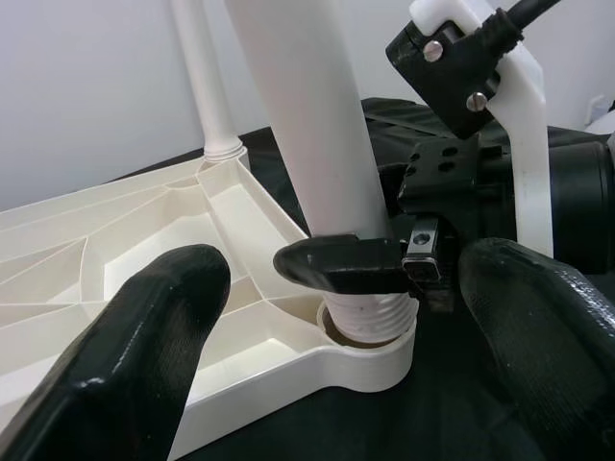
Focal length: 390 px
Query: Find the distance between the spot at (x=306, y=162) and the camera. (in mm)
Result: I'd say 157 mm.
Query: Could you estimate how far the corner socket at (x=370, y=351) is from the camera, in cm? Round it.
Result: Roughly 21 cm from the viewpoint.
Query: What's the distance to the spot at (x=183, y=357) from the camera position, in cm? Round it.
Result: 7 cm.
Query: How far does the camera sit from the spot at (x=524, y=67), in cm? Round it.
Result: Looks like 11 cm.
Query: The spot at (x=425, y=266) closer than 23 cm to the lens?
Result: yes
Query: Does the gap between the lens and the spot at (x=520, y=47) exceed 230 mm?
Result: no
